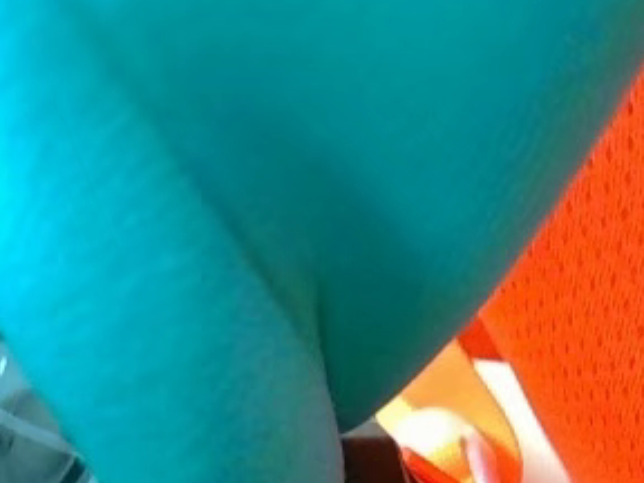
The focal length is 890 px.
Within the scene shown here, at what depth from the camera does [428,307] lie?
0.237 feet

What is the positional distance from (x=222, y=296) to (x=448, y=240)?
2.0 cm

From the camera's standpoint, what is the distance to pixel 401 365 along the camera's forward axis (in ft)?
0.248

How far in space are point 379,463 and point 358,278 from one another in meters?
0.018

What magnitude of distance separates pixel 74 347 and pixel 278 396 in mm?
14

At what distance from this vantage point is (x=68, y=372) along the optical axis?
5.6 cm

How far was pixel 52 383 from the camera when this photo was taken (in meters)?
0.057

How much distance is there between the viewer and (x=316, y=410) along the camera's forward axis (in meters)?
0.063

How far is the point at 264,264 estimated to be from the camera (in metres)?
0.063

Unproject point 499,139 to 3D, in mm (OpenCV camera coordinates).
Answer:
(13, -7, 68)

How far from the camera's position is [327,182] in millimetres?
64

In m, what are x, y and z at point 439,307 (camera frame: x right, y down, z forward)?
(0.009, 0.005, 0.073)

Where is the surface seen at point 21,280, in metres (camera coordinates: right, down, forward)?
(-0.019, 0.002, 0.056)

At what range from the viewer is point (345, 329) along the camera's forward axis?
70mm

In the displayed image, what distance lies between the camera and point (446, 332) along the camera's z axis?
7.6 centimetres
